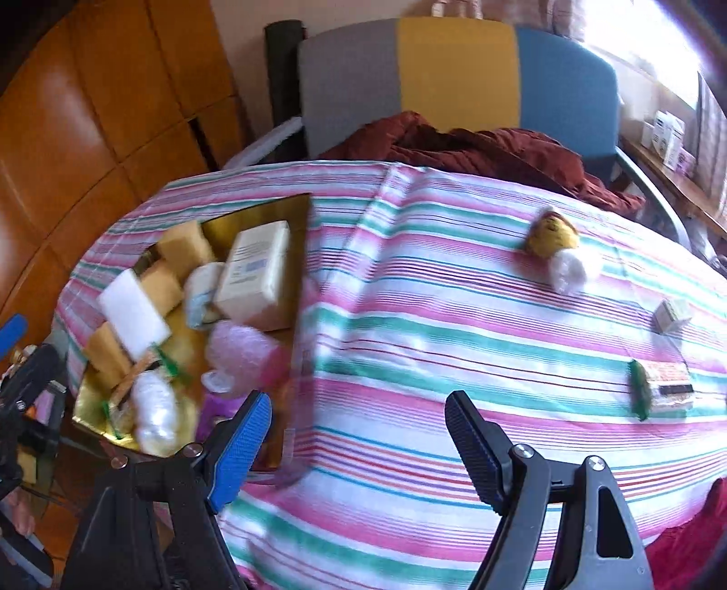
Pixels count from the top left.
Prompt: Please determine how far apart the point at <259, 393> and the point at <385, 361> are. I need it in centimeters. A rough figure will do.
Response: 12 centimeters or so.

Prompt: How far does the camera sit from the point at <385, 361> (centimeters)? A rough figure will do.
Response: 21 centimeters, roughly.

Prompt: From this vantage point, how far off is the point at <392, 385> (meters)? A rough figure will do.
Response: I'd estimate 0.20 meters.

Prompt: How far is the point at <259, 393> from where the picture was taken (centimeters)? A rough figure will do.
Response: Looks like 11 centimeters.

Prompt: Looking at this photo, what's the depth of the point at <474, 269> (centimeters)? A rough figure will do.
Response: It's roughly 26 centimeters from the lens.

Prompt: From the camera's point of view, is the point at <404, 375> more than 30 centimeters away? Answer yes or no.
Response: no

